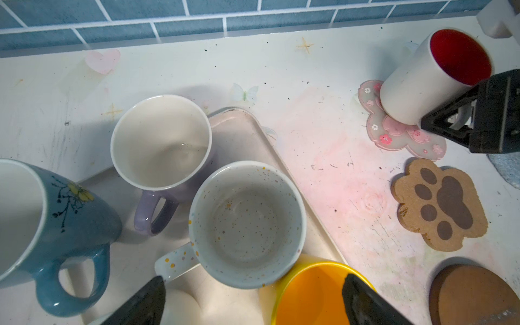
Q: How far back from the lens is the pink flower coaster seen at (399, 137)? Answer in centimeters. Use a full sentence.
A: The camera sees the pink flower coaster seen at (399, 137) at a depth of 27.9 centimeters.
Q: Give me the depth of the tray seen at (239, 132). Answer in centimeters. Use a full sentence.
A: The tray seen at (239, 132) is at a depth of 26.5 centimeters.
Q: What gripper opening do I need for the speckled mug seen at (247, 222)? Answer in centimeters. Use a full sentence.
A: Width-wise, the speckled mug seen at (247, 222) comes in at 8.5 centimeters.
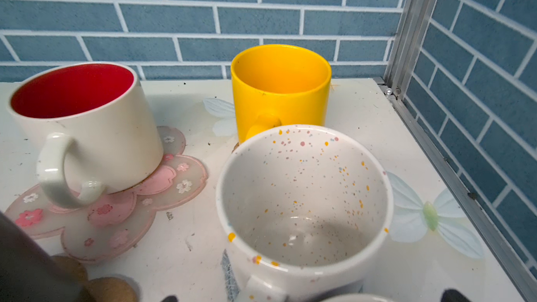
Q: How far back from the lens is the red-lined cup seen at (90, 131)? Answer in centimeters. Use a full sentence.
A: The camera sees the red-lined cup seen at (90, 131) at a depth of 19.3 centimeters.
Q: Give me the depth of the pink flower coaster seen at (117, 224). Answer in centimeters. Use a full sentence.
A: The pink flower coaster seen at (117, 224) is at a depth of 21.9 centimeters.
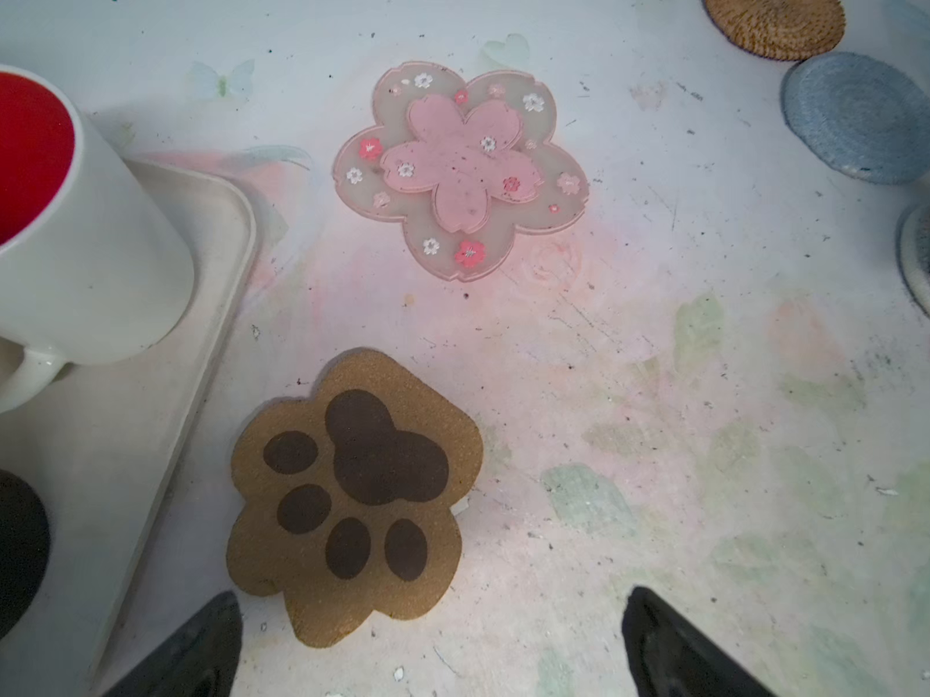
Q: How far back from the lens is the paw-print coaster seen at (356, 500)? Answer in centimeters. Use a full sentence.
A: The camera sees the paw-print coaster seen at (356, 500) at a depth of 18.8 centimeters.
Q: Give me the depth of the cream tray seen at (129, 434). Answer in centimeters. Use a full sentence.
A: The cream tray seen at (129, 434) is at a depth of 18.8 centimeters.
